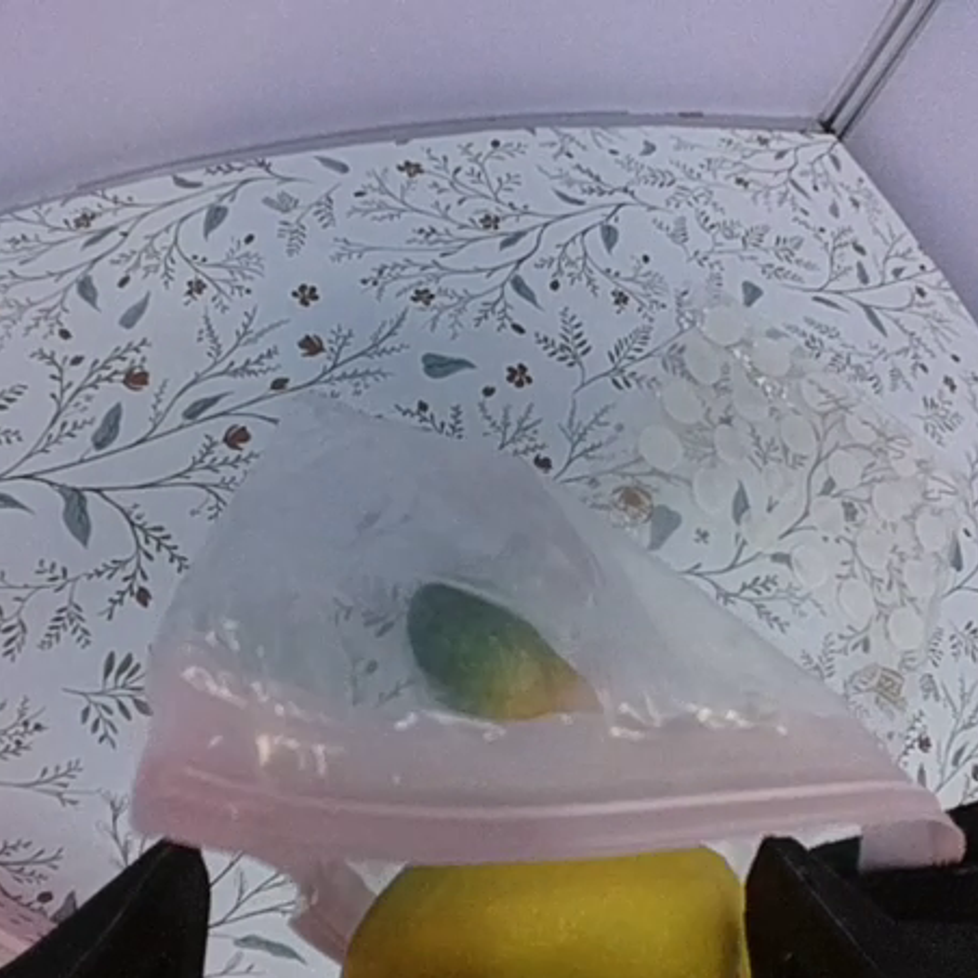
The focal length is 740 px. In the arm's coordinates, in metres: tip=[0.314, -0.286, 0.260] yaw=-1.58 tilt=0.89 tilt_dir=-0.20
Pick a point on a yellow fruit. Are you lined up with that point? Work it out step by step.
Yellow fruit: at (604, 946)
Spot straight below the gripper: (474, 882)
Offset right in the image ≈ 0.017 m
Offset up in the image ≈ -0.010 m
Image right, in the arm's axes = (cos(yaw), sin(yaw)) = (cos(-1.58), sin(-1.58)) = (-0.009, -1.000)
Image up, in the arm's axes = (-sin(yaw), cos(yaw)) = (1.000, -0.009)
Move = offset right · image right + offset up · image up = 0.017 · (-0.009, -1.000) + (-0.010) · (1.000, -0.009) = (-0.010, -0.017) m
Goal = tip + move = (0.314, -0.286) + (-0.010, -0.017) = (0.304, -0.303) m
Length of the move = √((-0.010)² + (-0.017)²) = 0.01972 m
Lined up (within 0.02 m)? 0.01972 < 0.02, so yes
